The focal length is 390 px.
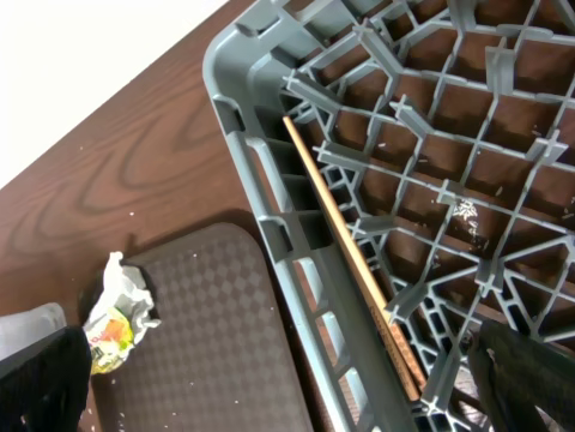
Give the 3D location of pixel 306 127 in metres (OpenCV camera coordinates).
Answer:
(0.016, -0.077, 0.342)

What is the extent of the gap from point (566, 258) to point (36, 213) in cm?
64.4

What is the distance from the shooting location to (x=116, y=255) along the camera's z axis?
1.467 ft

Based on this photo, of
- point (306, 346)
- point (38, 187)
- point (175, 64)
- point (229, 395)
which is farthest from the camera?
point (38, 187)

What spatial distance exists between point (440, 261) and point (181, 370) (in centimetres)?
30.2

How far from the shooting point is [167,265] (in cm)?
43.6

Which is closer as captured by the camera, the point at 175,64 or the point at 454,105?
the point at 454,105

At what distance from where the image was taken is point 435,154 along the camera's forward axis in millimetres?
295

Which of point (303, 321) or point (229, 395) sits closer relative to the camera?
point (303, 321)

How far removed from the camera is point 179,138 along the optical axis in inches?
16.85

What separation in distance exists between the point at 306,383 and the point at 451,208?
20.1 centimetres

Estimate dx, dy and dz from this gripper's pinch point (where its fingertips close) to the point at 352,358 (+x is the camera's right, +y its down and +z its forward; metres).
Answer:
(0.047, 0.062, 0.170)

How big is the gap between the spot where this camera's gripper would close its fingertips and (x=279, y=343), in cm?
28.4

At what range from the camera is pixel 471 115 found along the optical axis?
281mm

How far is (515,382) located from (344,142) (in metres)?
0.266

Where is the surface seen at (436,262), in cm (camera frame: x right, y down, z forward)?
(11.1, 3.4, 29.3)

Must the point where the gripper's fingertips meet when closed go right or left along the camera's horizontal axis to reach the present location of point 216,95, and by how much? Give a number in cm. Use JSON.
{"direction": "left", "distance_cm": 4.8}

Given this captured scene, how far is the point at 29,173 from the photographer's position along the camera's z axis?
58.1 centimetres

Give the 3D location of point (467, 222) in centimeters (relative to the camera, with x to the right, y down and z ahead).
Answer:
(13.1, 0.5, 28.6)

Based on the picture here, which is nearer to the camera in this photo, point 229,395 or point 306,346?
point 306,346

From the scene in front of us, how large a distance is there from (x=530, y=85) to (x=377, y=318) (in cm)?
19.4

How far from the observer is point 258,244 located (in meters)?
0.377

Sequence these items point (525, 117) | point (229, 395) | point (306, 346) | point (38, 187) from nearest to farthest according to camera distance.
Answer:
point (306, 346)
point (525, 117)
point (229, 395)
point (38, 187)

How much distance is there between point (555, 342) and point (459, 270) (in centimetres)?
7.1

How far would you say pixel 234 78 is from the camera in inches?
11.74

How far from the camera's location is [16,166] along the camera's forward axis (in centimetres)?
57.7

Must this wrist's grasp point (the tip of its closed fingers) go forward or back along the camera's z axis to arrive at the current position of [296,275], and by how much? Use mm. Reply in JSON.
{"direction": "forward", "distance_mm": 161}
